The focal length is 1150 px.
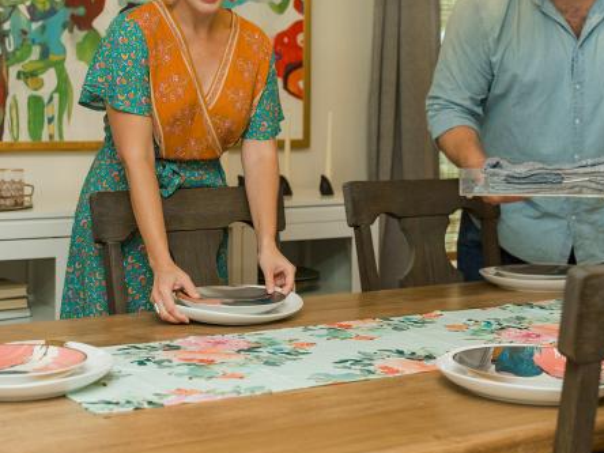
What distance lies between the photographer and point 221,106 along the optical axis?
242 cm

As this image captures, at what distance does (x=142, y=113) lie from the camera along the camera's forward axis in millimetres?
2280

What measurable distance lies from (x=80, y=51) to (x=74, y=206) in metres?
0.51

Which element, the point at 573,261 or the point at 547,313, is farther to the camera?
the point at 573,261

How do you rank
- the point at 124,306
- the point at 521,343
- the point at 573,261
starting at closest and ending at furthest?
the point at 521,343 → the point at 124,306 → the point at 573,261

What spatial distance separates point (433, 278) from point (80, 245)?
0.82 meters

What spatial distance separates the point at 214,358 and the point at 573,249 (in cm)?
121

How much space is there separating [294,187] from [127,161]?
5.94 ft

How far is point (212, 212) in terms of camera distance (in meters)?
2.46

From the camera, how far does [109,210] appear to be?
2.30 meters

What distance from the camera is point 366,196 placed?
2.64 m

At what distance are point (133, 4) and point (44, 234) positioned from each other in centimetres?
86

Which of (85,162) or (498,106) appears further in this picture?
(85,162)

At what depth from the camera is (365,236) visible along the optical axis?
263 cm

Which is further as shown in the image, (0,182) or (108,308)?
(0,182)

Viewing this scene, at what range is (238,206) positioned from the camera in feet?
8.13

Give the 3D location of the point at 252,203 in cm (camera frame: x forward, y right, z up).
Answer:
(246, -11, 5)

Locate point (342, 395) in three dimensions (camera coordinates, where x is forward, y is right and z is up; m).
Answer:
(1.56, 0.05, -0.23)

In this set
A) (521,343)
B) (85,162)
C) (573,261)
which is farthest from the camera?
(85,162)

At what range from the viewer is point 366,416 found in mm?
1456

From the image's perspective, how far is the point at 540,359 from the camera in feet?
5.46

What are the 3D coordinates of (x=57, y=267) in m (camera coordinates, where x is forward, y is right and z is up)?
(3.18, -0.68, -0.11)

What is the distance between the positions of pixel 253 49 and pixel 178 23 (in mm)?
179
